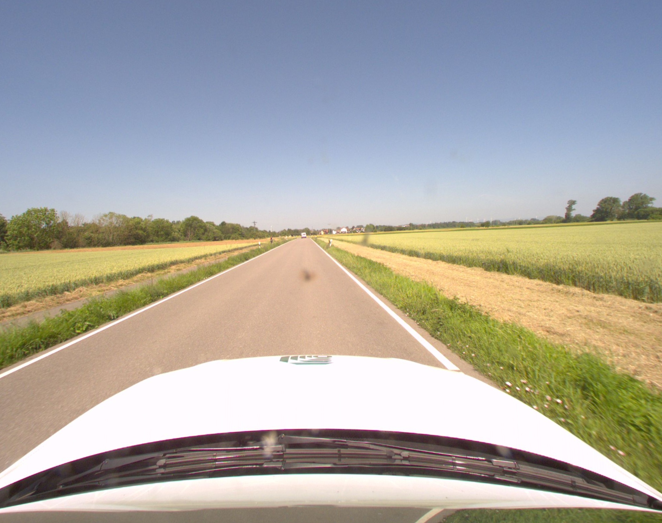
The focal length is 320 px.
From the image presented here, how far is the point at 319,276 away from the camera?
38.6 feet

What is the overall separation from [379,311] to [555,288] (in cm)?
732

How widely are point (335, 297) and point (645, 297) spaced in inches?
314

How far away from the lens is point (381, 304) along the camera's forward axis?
7.14m

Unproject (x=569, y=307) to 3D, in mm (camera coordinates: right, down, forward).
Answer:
(5699, 1057, 8494)

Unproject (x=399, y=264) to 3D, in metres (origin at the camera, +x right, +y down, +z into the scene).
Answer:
(3.66, 0.12, 18.22)

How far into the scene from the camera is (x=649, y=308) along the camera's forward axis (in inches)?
326

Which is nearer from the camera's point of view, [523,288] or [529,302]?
[529,302]

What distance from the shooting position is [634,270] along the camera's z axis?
1008 centimetres

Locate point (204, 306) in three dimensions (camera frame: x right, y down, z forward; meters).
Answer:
(-2.93, 1.02, 7.22)

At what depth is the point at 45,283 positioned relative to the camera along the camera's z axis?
11490mm

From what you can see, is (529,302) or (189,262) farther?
(189,262)

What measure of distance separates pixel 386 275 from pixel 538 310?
3.61 metres

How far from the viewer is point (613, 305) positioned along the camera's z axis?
8.77m

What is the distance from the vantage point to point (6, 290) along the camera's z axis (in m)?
9.87

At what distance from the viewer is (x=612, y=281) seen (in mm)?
10012

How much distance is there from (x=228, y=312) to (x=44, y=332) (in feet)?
9.98

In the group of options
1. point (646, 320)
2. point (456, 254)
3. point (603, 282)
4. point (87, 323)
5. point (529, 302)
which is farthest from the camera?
point (456, 254)

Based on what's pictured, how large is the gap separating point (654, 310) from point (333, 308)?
746 centimetres

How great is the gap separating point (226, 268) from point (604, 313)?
47.4 ft

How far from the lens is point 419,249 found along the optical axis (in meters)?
24.4

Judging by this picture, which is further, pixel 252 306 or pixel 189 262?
pixel 189 262

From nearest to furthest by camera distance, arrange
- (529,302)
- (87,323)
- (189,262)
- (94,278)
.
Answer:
1. (87,323)
2. (529,302)
3. (94,278)
4. (189,262)
